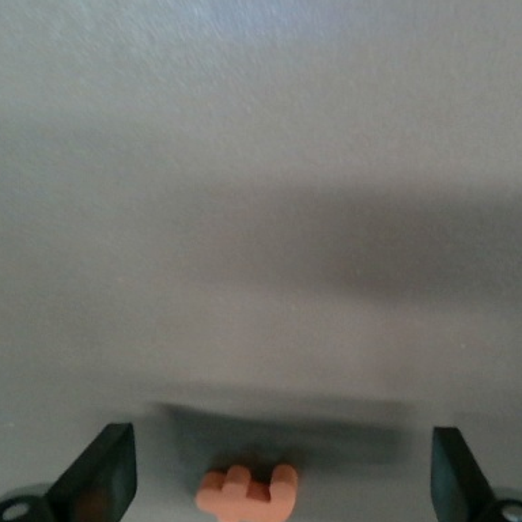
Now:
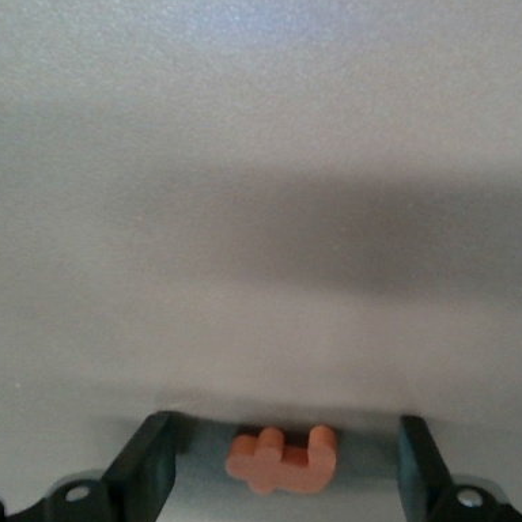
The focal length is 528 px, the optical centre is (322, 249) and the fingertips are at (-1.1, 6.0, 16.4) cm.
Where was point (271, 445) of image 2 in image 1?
[238, 481]
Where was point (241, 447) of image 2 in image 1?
[210, 483]
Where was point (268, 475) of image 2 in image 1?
[234, 508]
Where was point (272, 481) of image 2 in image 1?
[237, 515]
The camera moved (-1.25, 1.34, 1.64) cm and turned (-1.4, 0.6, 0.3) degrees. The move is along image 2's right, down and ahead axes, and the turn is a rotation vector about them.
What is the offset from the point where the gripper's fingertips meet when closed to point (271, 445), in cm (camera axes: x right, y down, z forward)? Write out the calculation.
In image 1: (238, 481)
Lens distortion: small
With the camera's turn undone = (238, 481) rotated by (1.4, -0.6, -0.3) degrees = (234, 467)
Shift in x = 234 - 271 = -37 px
Pixels from centre = 234 - 322 = -88 px
Depth = (focal length * move right - pixels from centre * move ahead) / shift = (528 * (-1.25) - (-88) * 1.64) / (-37) = (-660 - (-144.32)) / (-37) = -515.68 / (-37) = 13.9 cm
Right of the camera = (x - centre x) * depth / focal length = (271 - 322) * 13.9 / 528 = -1.3 cm
Down from the camera = (y - centre y) * depth / focal length = (445 - 249) * 13.9 / 528 = 5.2 cm
Offset = (right, down, depth) - fingertips = (-1.3, 5.2, 13.9) - (-1.1, 6.0, 16.4) = (-0.2, -0.8, -2.5) cm
Between the fingers? maybe
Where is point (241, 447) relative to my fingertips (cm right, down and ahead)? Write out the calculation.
In image 1: (210, 483)
Lens distortion: small
With the camera's turn undone = (210, 483) rotated by (1.4, -0.6, -0.3) degrees = (207, 469)
Shift in x = 207 - 241 = -34 px
Pixels from centre = 207 - 322 = -115 px
Depth = (focal length * move right - pixels from centre * move ahead) / shift = (528 * (-1.25) - (-115) * 1.64) / (-34) = (-660 - (-188.6)) / (-34) = -471.4 / (-34) = 13.9 cm
Right of the camera = (x - centre x) * depth / focal length = (241 - 322) * 13.9 / 528 = -2.1 cm
Down from the camera = (y - centre y) * depth / focal length = (447 - 249) * 13.9 / 528 = 5.2 cm
Offset = (right, down, depth) - fingertips = (-2.1, 5.2, 13.9) - (-1.1, 6.0, 16.4) = (-1.0, -0.8, -2.5) cm
Between the fingers? maybe
